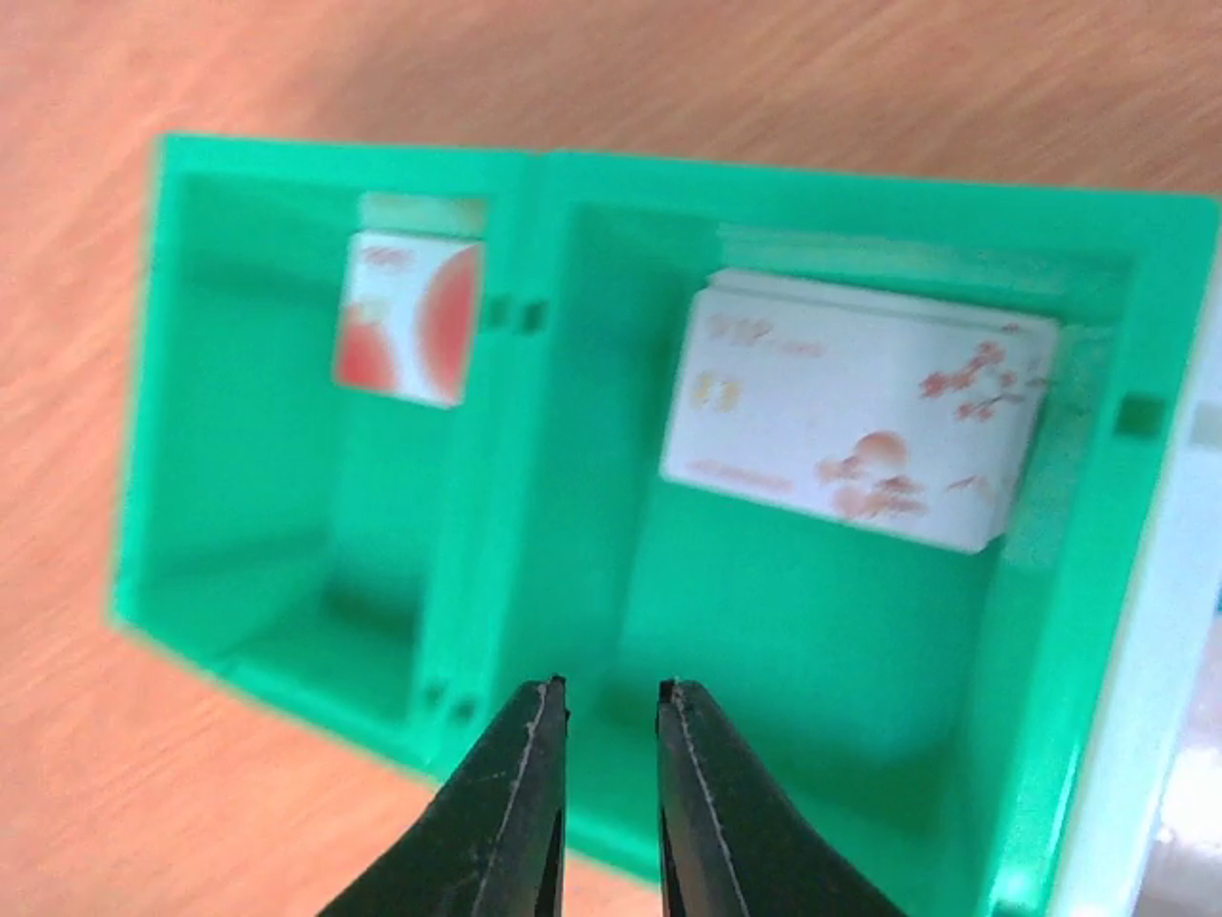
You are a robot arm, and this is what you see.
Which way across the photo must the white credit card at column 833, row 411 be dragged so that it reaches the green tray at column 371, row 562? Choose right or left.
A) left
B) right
A)

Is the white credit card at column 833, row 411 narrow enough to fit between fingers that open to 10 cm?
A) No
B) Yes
B)

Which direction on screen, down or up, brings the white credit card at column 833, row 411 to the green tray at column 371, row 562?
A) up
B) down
B)

